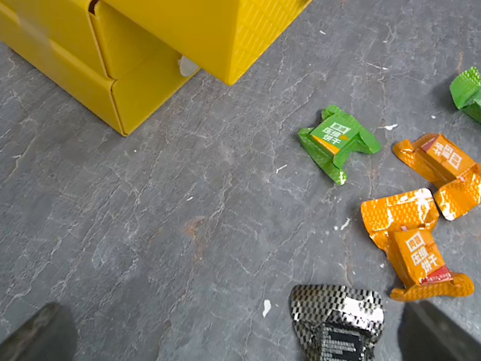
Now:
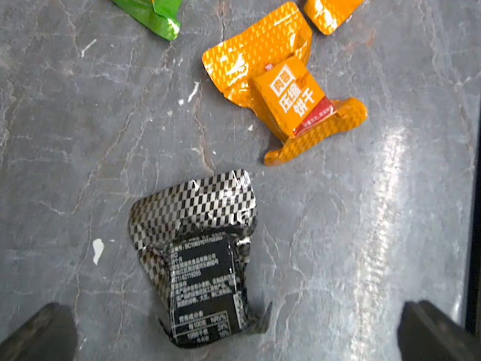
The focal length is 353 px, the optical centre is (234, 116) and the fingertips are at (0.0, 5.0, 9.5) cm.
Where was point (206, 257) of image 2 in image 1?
[347, 343]
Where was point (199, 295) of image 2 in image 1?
out of view
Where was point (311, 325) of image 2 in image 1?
out of view
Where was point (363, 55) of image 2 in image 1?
[473, 245]
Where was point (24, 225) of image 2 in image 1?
[224, 270]
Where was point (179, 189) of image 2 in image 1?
[334, 288]
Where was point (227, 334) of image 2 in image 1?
out of view
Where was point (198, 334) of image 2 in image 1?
out of view
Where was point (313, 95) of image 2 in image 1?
[436, 261]
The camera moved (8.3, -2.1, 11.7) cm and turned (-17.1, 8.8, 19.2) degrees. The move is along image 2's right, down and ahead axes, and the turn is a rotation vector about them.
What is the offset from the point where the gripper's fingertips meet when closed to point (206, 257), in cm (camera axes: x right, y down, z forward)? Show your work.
Match in image 1: (347, 343)
Lens distortion: small
Corrected for the turn = (347, 343) rotated by (17.1, -8.8, -19.2) degrees = (322, 178)
Shift in x = 322 - 206 = 116 px
Pixels from centre = 322 - 234 = 88 px
Depth = (focal length * move right - pixels from centre * move ahead) / shift = (353 * 8.3 - 88 * 11.7) / 116 = (2929.9 - 1029.6) / 116 = 1900.3 / 116 = 16.4 cm
Right of the camera ≈ -1.3 cm
Down from the camera ≈ 6.1 cm
From the fingertips = (right, down, depth) - fingertips = (-1.3, 6.1, 16.4) - (0.0, 5.0, 9.5) = (-1.3, 1.1, 6.9) cm
If I closed now, would that point be between the fingertips? no
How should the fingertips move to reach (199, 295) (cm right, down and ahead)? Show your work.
Match in image 1: out of view, so can't triangulate
Depth by eye ≈ 16.4 cm
Right of the camera ≈ -1.6 cm
Down from the camera ≈ 7.8 cm
From the fingertips = (right, down, depth) - fingertips = (-1.6, 7.8, 16.4) - (0.0, 5.0, 9.5) = (-1.6, 2.8, 6.9) cm
If I closed now, would that point be between the fingertips? no
